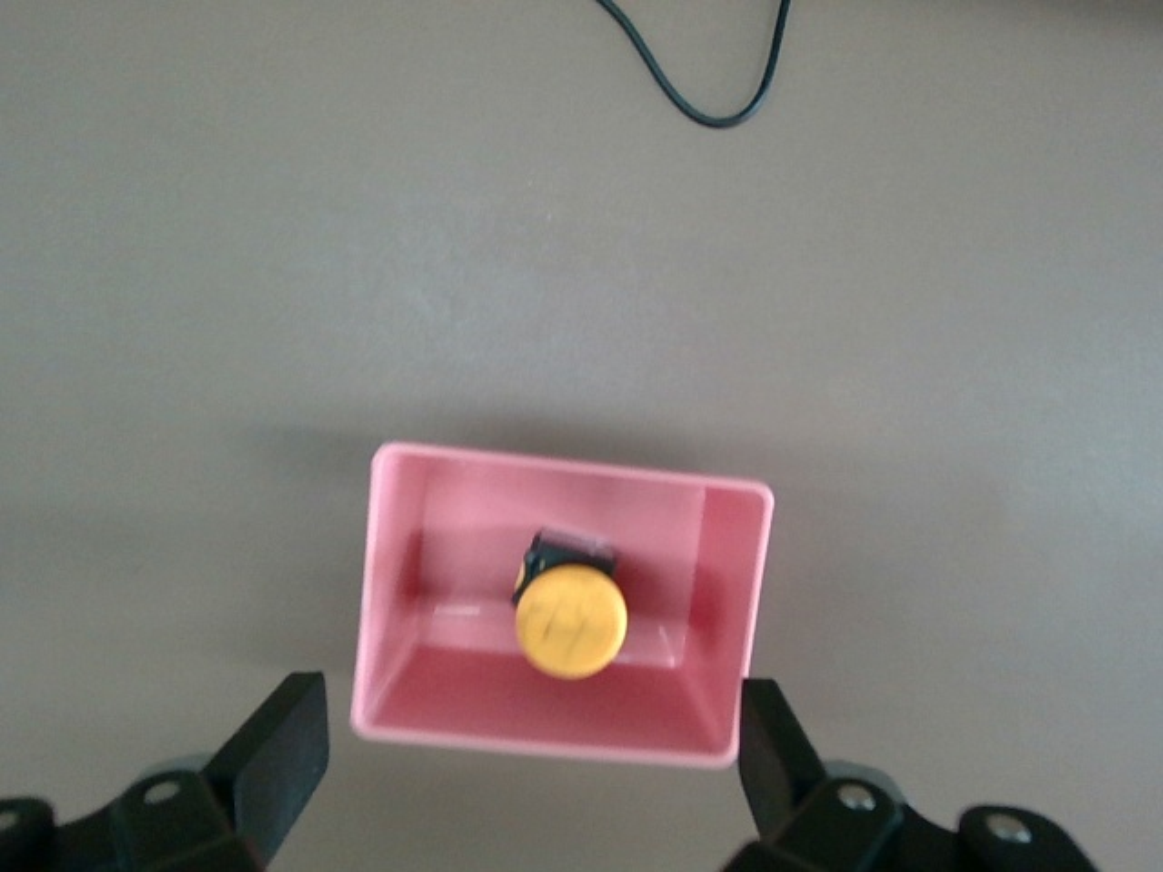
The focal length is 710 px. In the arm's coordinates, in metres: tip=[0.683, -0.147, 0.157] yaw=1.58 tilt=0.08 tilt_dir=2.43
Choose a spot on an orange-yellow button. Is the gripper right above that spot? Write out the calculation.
Orange-yellow button: pixel (569, 622)
Going straight down, the gripper lands at: (540, 597)
Offset right in the image ≈ 0.009 m
Offset up in the image ≈ -0.008 m
Image right, in the arm's axes = (cos(yaw), sin(yaw)) = (cos(1.58), sin(1.58)) = (-0.009, 1.000)
Image up, in the arm's axes = (-sin(yaw), cos(yaw)) = (-1.000, -0.009)
Move = offset right · image right + offset up · image up = 0.009 · (-0.009, 1.000) + (-0.008) · (-1.000, -0.009) = (0.008, 0.009) m
New position = tip + move = (0.683, -0.147) + (0.008, 0.009) = (0.691, -0.138) m
Distance to move = √(0.008² + 0.009²) = 0.012 m
Lined up (within 0.02 m)? 0.012 < 0.02, so yes
